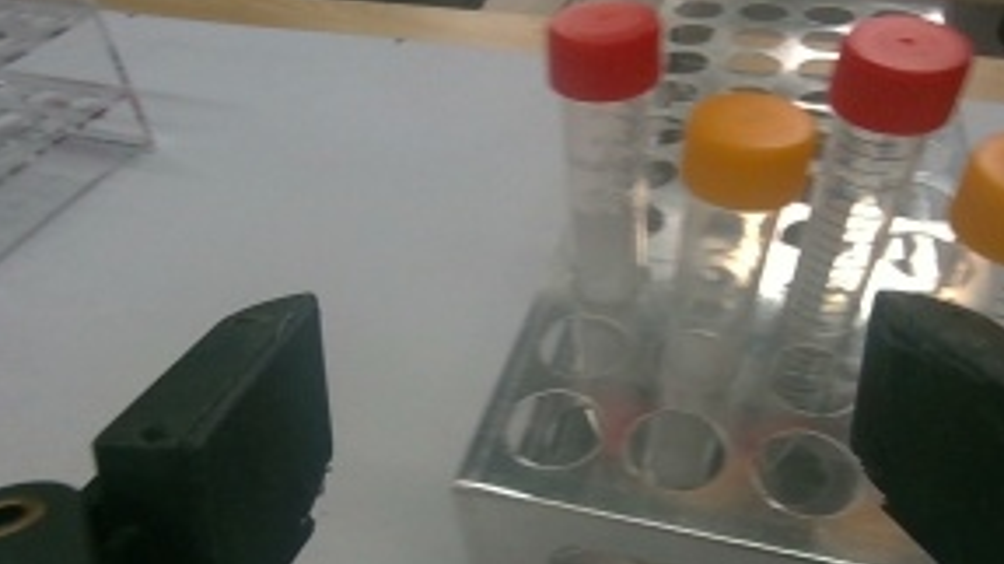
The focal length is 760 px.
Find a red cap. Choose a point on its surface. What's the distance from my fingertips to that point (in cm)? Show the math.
Where the fingertips would meet: pixel (598, 390), depth ≈ 11.2 cm
Red cap: pixel (603, 33), depth ≈ 13.1 cm
Forward = object depth − fingertip depth = 13.1 − 11.2 = 1.9 cm
Right of the fingertips ≈ 0.2 cm
Down from the fingertips ≈ -6.0 cm
Distance = √(forward² + right² + down²) = √(1.9² + 0.2² + (-6.0)²) = 6.3 cm
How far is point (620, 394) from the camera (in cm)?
15.5
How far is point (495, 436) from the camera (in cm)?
14.8
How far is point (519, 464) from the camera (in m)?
0.143
